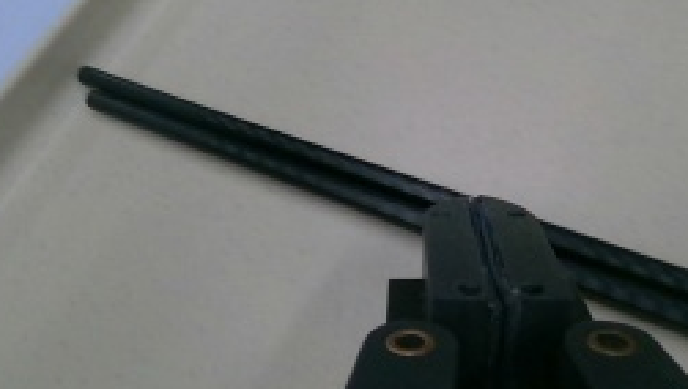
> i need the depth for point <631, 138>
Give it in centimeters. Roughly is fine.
about 12 centimeters
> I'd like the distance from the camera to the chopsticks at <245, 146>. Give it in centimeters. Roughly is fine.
about 13 centimeters
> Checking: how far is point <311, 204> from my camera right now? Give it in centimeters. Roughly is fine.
about 13 centimeters
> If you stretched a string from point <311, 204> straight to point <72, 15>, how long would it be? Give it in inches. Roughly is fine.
about 3 inches
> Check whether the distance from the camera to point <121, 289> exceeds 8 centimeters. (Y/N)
Y
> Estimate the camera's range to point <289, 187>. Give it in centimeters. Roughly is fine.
about 13 centimeters
